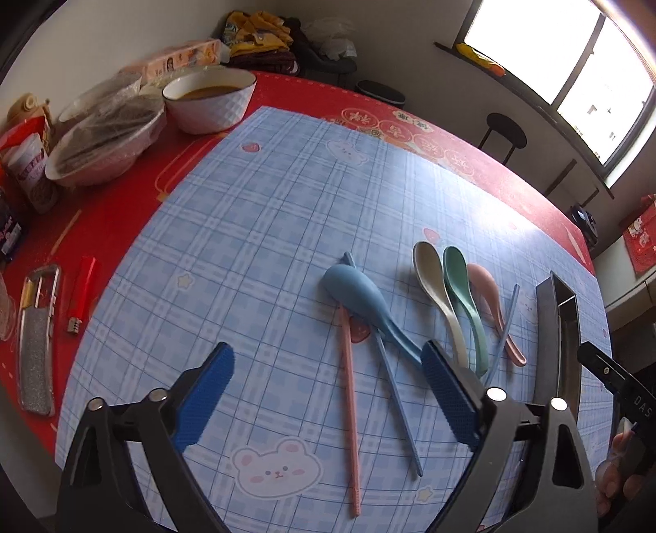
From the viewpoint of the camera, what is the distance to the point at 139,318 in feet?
0.576

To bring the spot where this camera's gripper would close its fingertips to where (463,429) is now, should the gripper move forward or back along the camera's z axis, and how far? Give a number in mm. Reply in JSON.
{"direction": "back", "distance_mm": 70}

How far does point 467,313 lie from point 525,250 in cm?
24.7

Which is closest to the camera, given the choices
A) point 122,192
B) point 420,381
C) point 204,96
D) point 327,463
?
point 327,463

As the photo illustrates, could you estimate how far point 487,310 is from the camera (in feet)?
0.849

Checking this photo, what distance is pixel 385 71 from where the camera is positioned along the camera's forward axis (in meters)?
0.893

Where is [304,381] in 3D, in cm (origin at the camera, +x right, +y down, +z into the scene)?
(-1.7, 8.6, 18.7)

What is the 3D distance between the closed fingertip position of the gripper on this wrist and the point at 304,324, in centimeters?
8.1

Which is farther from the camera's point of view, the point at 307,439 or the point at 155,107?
the point at 155,107

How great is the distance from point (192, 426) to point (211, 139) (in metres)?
0.366

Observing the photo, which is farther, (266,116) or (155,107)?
(266,116)

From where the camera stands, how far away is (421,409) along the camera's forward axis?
191 mm

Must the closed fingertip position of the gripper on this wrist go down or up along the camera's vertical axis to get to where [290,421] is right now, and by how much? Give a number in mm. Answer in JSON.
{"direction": "down", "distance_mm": 79}

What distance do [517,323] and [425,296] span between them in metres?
0.158

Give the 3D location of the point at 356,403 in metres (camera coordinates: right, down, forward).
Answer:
(0.025, 0.106, 0.185)

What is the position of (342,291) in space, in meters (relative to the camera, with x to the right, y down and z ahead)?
(0.014, 0.016, 0.216)

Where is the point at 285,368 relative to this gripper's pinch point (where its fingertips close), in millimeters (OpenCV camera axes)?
(-32, 41, 58)

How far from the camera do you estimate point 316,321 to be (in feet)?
0.698

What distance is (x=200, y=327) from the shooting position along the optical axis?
187 mm

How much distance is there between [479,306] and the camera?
0.851 ft

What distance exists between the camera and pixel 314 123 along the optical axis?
14.48 inches

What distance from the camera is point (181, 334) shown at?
0.592ft

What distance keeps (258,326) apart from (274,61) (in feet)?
2.506

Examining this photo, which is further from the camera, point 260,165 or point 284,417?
point 260,165

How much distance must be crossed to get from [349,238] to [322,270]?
5.1cm

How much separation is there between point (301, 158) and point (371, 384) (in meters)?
0.282

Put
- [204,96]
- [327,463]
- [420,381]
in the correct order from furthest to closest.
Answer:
[204,96]
[420,381]
[327,463]
